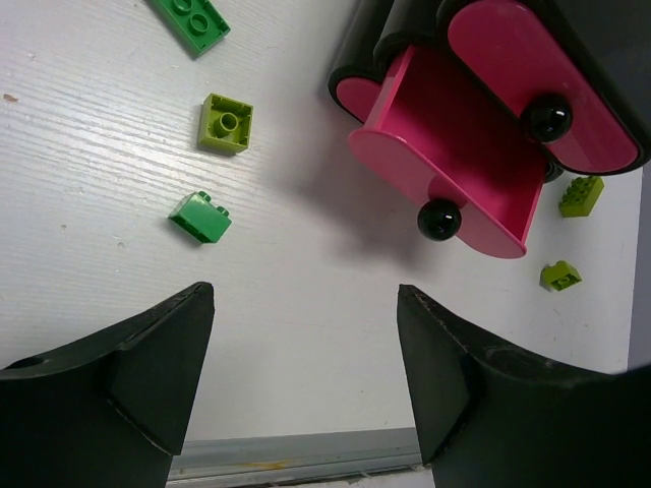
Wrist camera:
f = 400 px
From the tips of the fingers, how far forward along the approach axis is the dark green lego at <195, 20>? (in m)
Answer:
Looks like 0.223 metres.
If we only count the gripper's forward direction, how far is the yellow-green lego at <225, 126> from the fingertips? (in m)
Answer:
0.174 metres ahead.
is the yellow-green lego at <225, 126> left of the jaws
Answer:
Yes
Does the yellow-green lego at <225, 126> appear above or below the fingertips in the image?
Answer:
The yellow-green lego at <225, 126> appears above the fingertips in the image.
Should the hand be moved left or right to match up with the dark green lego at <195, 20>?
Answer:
For the dark green lego at <195, 20>, it's left.
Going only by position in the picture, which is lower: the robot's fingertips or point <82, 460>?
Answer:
Point <82, 460> is lower in the picture.
